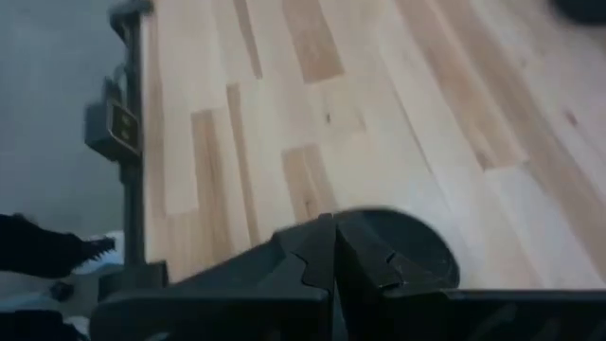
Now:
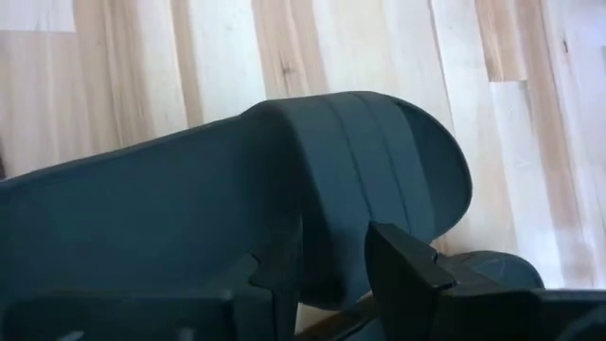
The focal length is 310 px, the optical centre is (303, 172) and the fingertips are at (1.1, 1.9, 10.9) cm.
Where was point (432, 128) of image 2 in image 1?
[410, 223]
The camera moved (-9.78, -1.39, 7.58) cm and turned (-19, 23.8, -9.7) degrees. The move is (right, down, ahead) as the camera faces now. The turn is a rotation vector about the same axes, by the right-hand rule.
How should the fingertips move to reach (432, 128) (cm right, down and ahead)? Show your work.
Match in image 1: (410, 223)
Lens distortion: small
With the camera's turn undone = (410, 223) rotated by (19, -23.8, 9.7) degrees = (276, 124)
Parallax in x = 276 - 432 = -156 px
Pixels from centre = 276 - 303 = -27 px
Depth = (focal length · move right - pixels from centre · move ahead) / parallax = (310 · (-9.78) - (-27) · 7.58) / (-156) = (-3031.8 - (-204.66)) / (-156) = -2827.14 / (-156) = 18.1 cm
Right of the camera = (x - centre x) · depth / focal length = (432 - 303) · 18.1 / 310 = 7.5 cm
Down from the camera = (y - centre y) · depth / focal length = (128 - 172) · 18.1 / 310 = -2.6 cm
From the fingertips = (right, down, depth) - fingertips = (7.5, -2.6, 18.1) - (1.1, 1.9, 10.9) = (6.4, -4.5, 7.2) cm
Between the fingers? no
